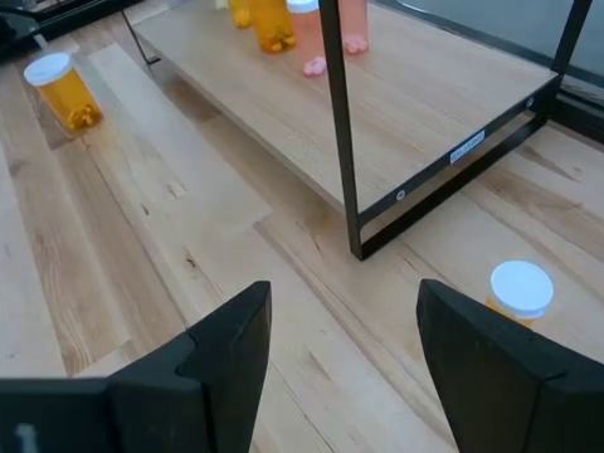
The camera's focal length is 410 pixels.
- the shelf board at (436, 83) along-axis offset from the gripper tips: 23.8cm
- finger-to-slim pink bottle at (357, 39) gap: 30.1cm
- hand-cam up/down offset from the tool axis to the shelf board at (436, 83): Up by 5.0cm
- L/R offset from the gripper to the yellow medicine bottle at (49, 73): Left by 26.1cm
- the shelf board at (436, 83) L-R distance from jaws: Right by 8.7cm
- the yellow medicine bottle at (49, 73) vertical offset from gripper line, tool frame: Up by 5.8cm
